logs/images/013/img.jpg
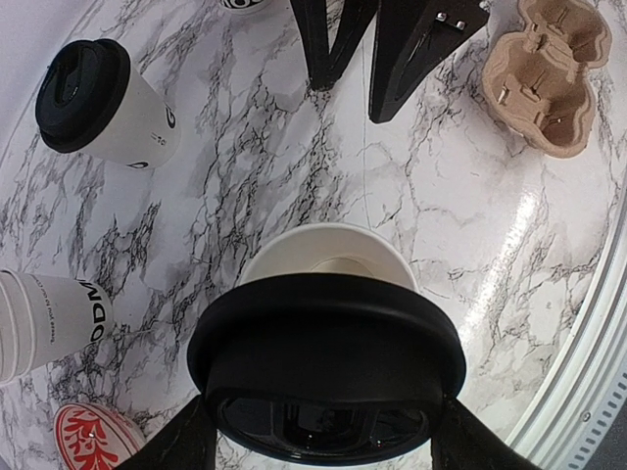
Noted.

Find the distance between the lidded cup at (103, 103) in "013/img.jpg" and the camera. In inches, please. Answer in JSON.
{"answer_in": 6.6}
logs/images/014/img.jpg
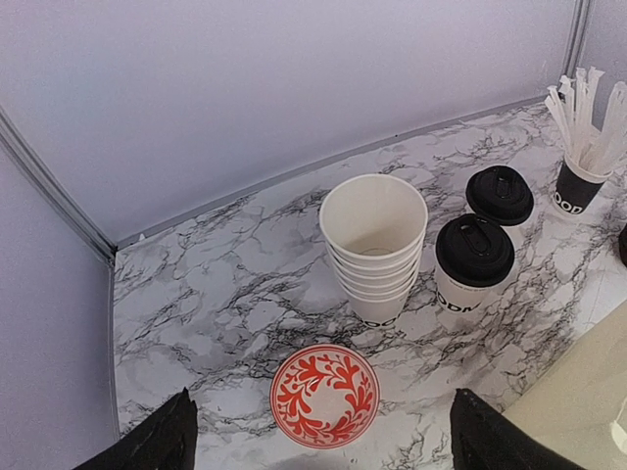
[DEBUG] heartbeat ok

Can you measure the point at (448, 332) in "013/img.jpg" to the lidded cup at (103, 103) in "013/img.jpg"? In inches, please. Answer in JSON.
{"answer_in": 8.8}
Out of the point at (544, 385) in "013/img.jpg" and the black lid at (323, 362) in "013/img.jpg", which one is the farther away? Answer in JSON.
{"answer": "point at (544, 385) in \"013/img.jpg\""}
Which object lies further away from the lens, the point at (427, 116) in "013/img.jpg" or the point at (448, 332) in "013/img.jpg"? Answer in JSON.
{"answer": "point at (427, 116) in \"013/img.jpg\""}
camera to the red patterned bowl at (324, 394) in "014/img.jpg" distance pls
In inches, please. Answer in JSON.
{"answer_in": 14.0}
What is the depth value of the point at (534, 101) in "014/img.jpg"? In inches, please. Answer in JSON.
{"answer_in": 25.6}
